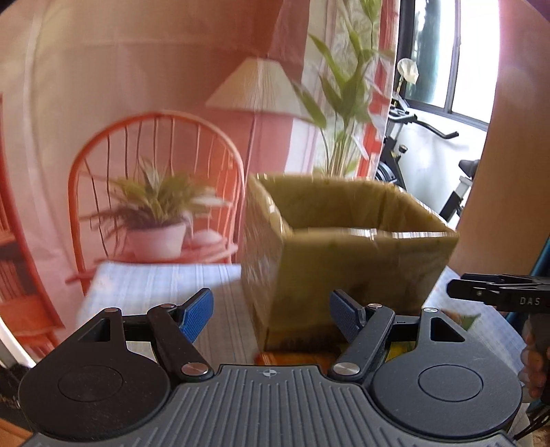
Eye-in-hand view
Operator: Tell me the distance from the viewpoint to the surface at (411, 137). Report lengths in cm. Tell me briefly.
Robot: Roughly 140.6 cm.
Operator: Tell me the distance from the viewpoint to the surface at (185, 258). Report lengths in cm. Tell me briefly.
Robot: Roughly 59.7 cm.
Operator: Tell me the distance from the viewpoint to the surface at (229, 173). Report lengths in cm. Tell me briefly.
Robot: Roughly 56.2 cm.
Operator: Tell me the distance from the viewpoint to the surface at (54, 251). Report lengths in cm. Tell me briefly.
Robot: Roughly 41.1 cm.
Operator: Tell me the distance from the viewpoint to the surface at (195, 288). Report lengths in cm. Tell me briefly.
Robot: Roughly 45.7 cm.
